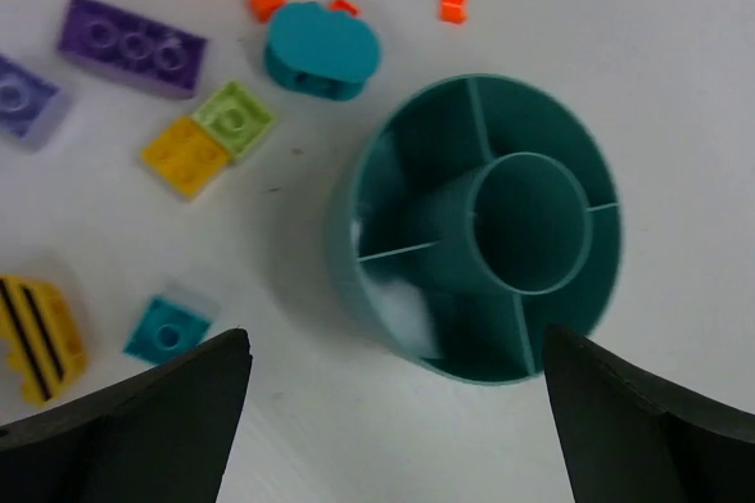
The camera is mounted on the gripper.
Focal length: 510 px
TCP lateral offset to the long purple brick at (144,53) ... 5.2 in to the left.
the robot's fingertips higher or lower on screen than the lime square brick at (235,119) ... Lower.
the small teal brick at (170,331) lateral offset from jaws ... 4.7 in to the left.
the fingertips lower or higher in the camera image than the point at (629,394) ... Higher.
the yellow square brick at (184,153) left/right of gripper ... Left.
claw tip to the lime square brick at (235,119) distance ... 7.2 in.
